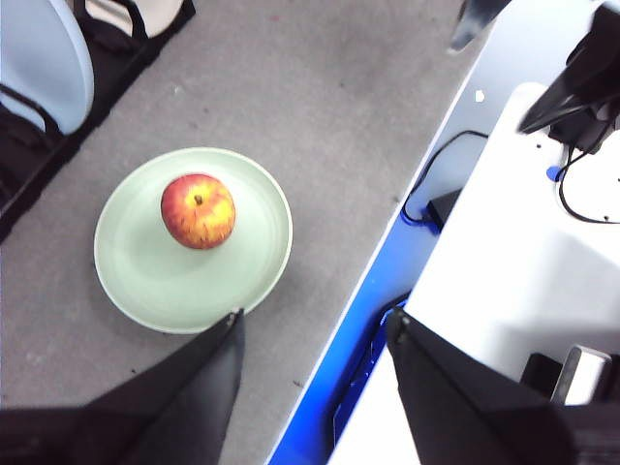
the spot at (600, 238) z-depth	18.3 in
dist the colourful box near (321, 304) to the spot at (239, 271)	not in this picture
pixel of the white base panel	(523, 290)
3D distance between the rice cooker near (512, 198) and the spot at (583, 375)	not found
